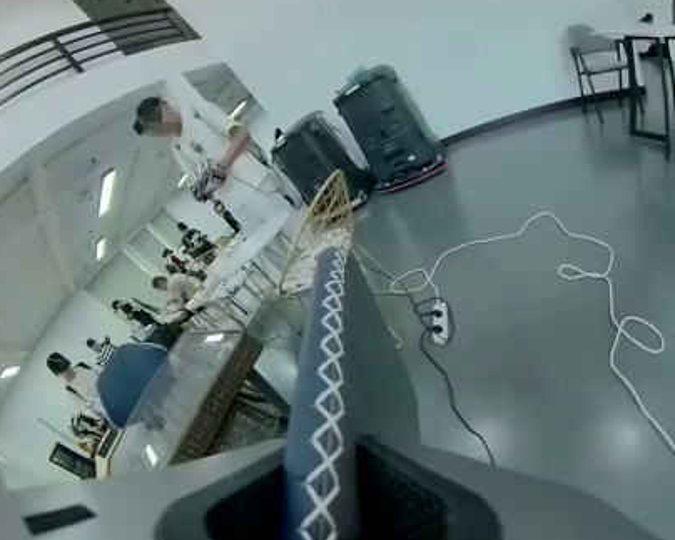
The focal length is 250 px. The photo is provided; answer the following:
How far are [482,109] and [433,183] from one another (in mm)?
1026

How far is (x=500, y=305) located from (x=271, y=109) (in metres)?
3.33

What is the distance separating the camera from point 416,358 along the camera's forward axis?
3.215 feet

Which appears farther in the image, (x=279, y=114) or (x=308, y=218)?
(x=279, y=114)

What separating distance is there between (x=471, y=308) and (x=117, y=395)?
1.65 m

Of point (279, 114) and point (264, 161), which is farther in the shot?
point (279, 114)

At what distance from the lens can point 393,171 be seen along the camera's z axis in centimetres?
231.5

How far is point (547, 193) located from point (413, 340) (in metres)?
1.18

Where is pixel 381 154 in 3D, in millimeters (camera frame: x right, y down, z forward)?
(396, -1060, 2252)

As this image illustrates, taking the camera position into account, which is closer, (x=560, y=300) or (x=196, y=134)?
(x=560, y=300)

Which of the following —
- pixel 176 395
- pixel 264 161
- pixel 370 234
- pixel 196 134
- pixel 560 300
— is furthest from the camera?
pixel 370 234

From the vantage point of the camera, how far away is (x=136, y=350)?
0.99 meters

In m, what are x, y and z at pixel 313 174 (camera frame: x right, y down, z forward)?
(-0.254, -1.014, 2.658)

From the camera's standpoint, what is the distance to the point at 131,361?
0.95 meters

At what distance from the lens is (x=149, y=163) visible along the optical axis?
415.5cm

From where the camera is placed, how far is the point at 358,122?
215.0 cm

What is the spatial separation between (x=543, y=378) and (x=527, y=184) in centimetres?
128.4

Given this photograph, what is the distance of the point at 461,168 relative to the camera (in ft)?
6.69

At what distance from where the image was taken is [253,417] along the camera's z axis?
0.80 metres

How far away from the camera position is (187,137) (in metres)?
1.37

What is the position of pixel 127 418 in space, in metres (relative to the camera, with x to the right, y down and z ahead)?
(-0.938, 0.612, 0.794)

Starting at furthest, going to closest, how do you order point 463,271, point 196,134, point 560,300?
point 196,134
point 463,271
point 560,300

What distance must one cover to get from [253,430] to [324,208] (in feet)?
2.74
